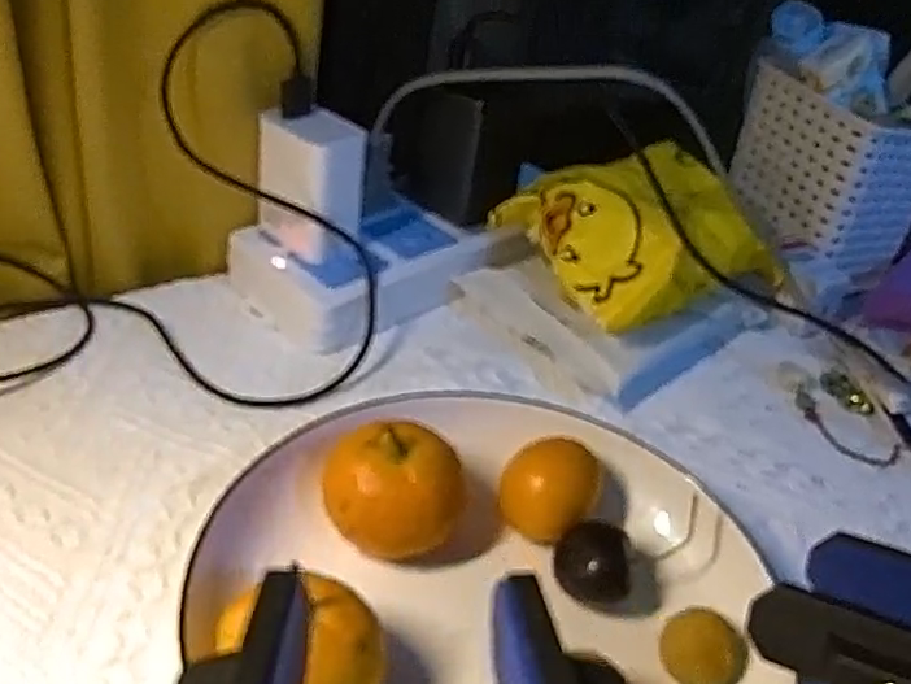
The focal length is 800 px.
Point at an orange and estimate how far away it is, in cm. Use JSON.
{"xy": [395, 479], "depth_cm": 23.3}
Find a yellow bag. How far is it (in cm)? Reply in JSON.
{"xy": [610, 244], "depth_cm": 32.8}
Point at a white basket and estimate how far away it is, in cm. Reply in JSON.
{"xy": [835, 181], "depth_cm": 37.7}
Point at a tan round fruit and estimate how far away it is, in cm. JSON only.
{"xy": [705, 654], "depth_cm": 21.3}
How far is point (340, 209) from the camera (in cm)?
32.9
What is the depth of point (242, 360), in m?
0.328
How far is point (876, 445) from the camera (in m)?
0.328
